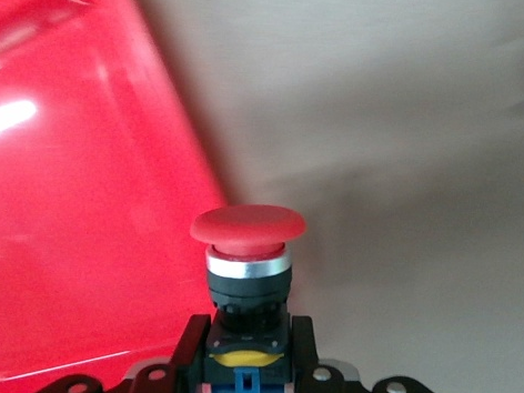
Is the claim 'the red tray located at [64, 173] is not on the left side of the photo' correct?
no
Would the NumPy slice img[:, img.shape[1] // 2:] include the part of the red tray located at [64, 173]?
no
